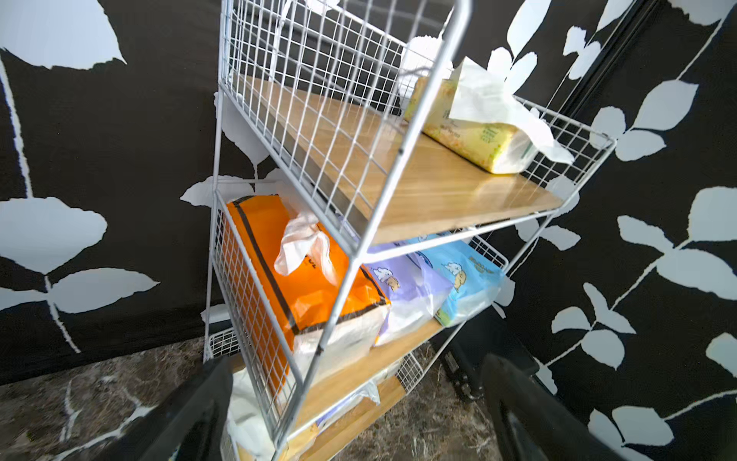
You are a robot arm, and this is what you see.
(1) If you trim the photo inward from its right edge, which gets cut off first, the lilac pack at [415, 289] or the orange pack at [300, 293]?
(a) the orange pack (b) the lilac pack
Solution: b
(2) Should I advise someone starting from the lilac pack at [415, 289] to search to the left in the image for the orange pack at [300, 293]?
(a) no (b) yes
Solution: b
